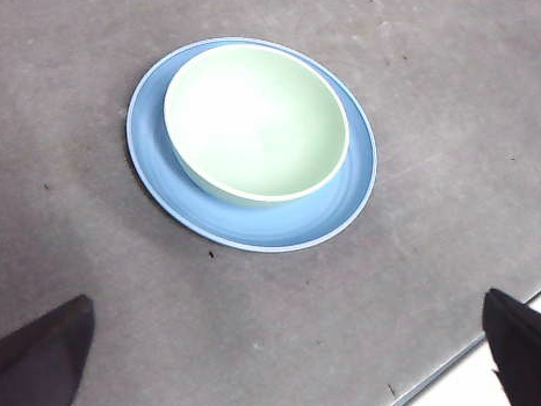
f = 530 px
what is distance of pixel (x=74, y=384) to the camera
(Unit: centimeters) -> It's 11.7 cm away.
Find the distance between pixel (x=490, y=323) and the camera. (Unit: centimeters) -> 11.7 cm from the camera.
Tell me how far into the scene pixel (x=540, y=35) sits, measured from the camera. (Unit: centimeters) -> Somewhere near 61.5 cm.
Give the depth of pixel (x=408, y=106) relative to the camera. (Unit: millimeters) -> Its depth is about 506 mm.
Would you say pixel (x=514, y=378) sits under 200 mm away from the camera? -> Yes.
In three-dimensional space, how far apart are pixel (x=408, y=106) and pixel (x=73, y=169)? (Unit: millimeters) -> My estimate is 308 mm.
